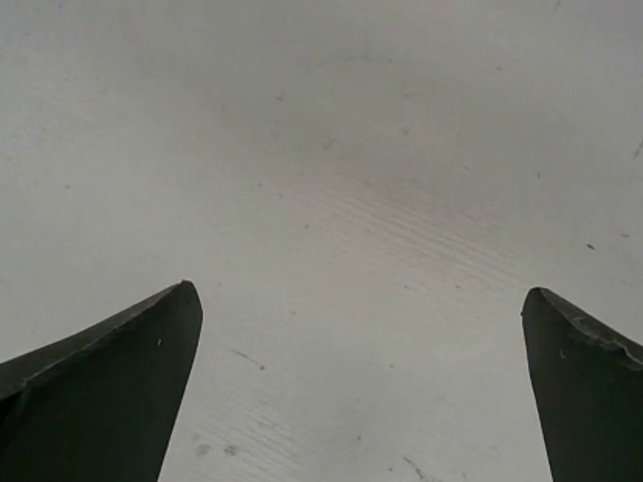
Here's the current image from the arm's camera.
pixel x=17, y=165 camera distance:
14.6 in
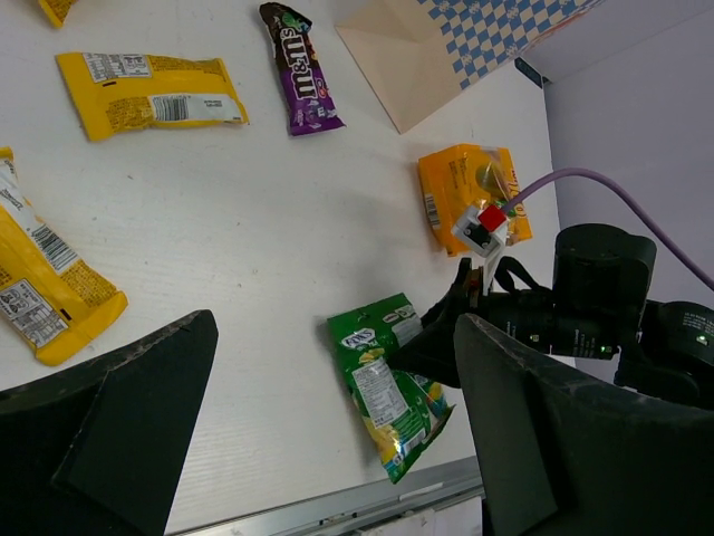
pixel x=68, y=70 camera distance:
12.3 in
